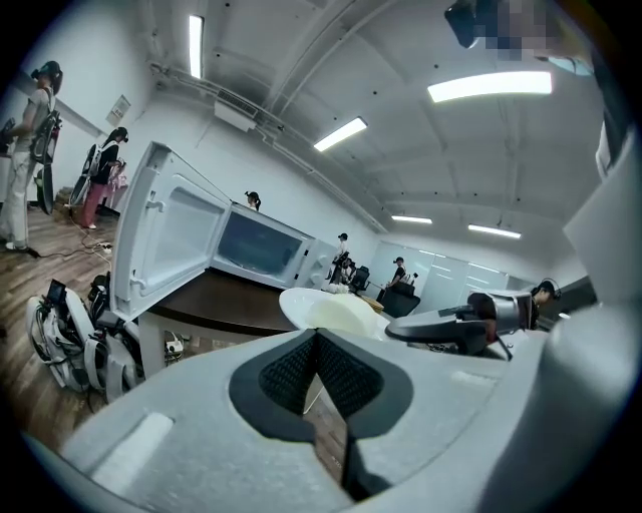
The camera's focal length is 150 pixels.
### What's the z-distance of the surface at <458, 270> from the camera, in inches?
Depth: 137.4 in.

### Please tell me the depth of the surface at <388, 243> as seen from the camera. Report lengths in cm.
I'd estimate 534.3 cm.

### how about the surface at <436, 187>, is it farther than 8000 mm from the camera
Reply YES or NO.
NO

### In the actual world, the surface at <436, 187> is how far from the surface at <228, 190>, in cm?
The distance is about 525.5 cm.

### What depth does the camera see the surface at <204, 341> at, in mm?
927 mm from the camera.

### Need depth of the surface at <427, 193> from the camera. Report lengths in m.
3.748 m or so.

